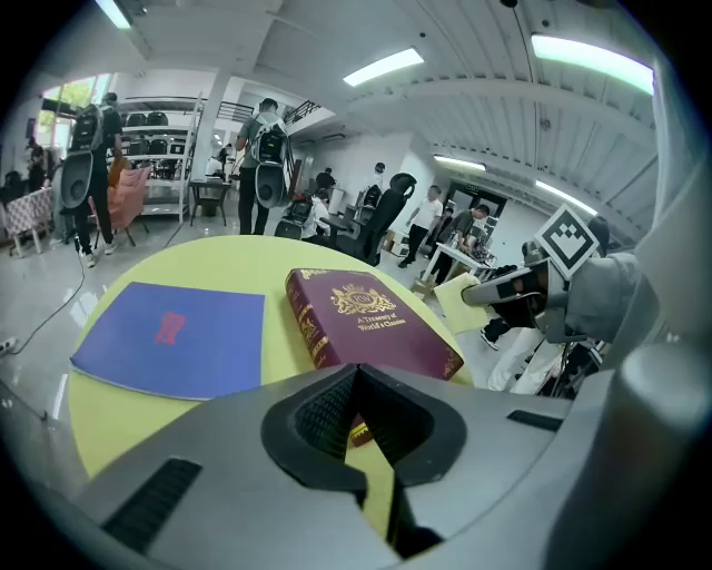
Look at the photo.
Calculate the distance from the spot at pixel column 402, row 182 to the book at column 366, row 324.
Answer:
~4.3 ft
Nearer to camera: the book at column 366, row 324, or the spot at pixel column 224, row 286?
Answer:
The book at column 366, row 324
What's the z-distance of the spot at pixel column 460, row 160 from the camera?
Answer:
~9.4 ft
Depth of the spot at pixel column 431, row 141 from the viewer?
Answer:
~10.6 ft
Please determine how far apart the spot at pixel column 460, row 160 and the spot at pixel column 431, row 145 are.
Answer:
~3.7 ft
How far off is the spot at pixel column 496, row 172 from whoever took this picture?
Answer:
~9.6 ft
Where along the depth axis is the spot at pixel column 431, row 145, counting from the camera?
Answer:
~11.3 ft
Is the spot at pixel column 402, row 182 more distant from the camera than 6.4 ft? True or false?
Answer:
False
